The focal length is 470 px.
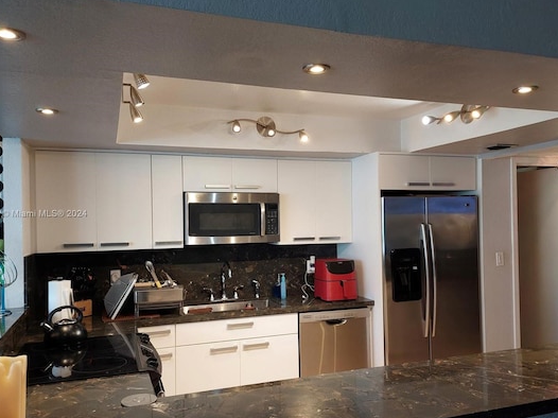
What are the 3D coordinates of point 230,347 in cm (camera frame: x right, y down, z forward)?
(-36, 103, 352)

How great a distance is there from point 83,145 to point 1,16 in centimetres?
223

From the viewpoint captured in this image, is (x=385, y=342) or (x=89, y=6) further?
(x=385, y=342)

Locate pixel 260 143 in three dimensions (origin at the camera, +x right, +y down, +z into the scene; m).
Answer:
(-0.14, -0.49, 3.57)

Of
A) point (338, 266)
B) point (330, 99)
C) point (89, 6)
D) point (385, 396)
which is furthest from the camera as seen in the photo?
point (338, 266)

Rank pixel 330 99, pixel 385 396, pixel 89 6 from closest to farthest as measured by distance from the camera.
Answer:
pixel 89 6 → pixel 385 396 → pixel 330 99

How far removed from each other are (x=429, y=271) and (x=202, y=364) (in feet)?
6.28

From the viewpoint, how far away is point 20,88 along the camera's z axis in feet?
5.97

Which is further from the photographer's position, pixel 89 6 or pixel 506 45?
pixel 506 45

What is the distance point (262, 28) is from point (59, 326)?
7.04 ft

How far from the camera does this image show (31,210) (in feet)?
10.7

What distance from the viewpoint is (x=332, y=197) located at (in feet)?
13.4

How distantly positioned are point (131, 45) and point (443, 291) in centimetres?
330

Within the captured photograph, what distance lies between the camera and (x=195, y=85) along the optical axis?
2874mm

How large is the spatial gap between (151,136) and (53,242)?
1017 millimetres

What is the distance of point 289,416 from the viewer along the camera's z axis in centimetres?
117

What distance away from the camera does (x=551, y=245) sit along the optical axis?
15.4 ft

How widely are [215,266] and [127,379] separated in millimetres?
1972

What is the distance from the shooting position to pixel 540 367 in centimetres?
156

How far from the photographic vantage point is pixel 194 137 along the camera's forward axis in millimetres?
3417

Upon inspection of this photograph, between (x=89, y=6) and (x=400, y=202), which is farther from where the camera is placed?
(x=400, y=202)

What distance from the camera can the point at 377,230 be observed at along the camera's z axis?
12.4 ft

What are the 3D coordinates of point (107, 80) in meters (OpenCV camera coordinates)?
(-0.61, -0.46, 1.71)
